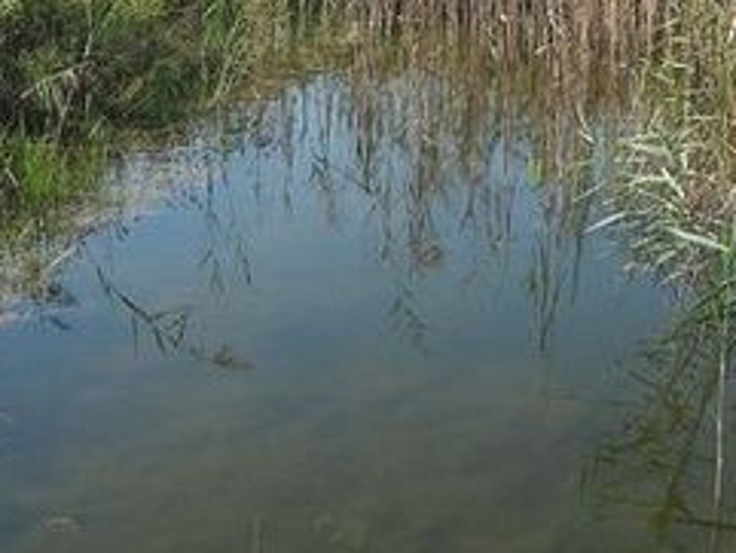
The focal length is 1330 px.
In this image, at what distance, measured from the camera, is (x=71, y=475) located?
15.4 ft

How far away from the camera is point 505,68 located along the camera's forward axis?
32.8ft

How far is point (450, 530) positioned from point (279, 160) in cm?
445

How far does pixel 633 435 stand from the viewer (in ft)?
16.3

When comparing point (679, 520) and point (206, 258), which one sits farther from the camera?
point (206, 258)

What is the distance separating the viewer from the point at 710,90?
6598 millimetres

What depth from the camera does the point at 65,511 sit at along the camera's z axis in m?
4.44

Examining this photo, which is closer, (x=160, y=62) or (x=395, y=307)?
(x=395, y=307)

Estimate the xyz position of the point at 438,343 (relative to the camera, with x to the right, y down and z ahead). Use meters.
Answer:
(0.30, 0.29, 5.73)

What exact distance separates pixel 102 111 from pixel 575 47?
141 inches

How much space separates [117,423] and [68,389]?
1.29 ft

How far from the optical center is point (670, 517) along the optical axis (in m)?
4.47

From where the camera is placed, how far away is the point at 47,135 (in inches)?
311

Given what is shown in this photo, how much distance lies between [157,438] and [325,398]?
68 cm

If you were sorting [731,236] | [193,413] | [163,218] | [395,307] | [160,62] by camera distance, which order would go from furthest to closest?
[160,62], [163,218], [395,307], [193,413], [731,236]

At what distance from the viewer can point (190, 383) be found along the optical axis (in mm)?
5400

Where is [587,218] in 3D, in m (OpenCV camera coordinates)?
(1.18, -0.31, 7.12)

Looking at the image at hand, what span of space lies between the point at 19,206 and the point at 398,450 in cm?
319

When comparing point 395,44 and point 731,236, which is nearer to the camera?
point 731,236

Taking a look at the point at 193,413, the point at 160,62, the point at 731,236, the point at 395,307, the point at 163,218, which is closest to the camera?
the point at 731,236

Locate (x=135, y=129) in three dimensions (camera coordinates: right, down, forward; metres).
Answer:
(-1.48, -0.93, 8.58)

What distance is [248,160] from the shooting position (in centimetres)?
838

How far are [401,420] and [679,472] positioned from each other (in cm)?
105
